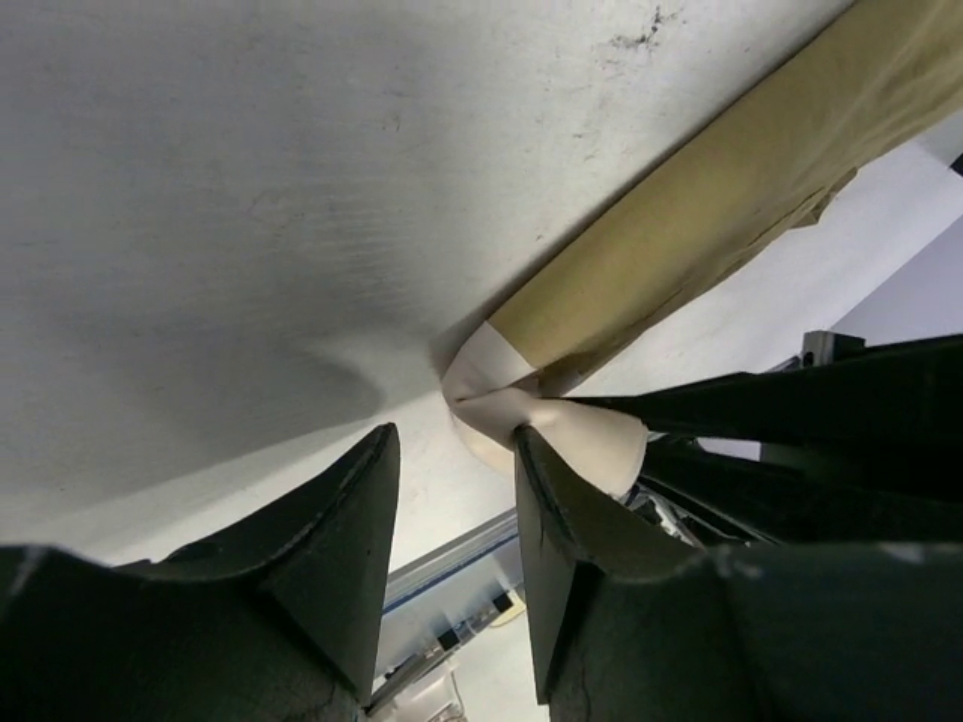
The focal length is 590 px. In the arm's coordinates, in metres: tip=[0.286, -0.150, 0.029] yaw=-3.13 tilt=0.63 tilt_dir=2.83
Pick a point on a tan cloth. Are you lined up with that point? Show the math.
Tan cloth: at (877, 75)
Where the gripper would land, going straight down: (444, 415)
Gap right in the image ≈ 0.127 m
Gap up in the image ≈ 0.048 m
Image right, in the arm's axes = (cos(yaw), sin(yaw)) = (cos(-3.13), sin(-3.13)) = (-1.000, -0.012)
Image up, in the arm's axes = (-sin(yaw), cos(yaw)) = (0.012, -1.000)
Move = gap right * image right + gap up * image up = 0.127 * (-1.000, -0.012) + 0.048 * (0.012, -1.000) = (-0.126, -0.050) m
Goal = tip + move = (0.286, -0.150) + (-0.126, -0.050) = (0.160, -0.200) m
Distance to move = sqrt((-0.126)^2 + (-0.050)^2) = 0.136 m
Lined up (within 0.02 m)? 0.136 >= 0.02, so no
